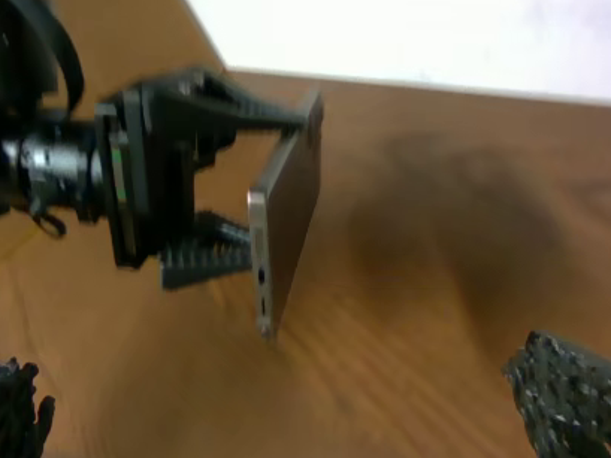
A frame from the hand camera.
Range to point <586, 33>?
~40.7 centimeters
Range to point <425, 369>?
~34.4 centimeters
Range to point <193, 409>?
~40.0 centimeters
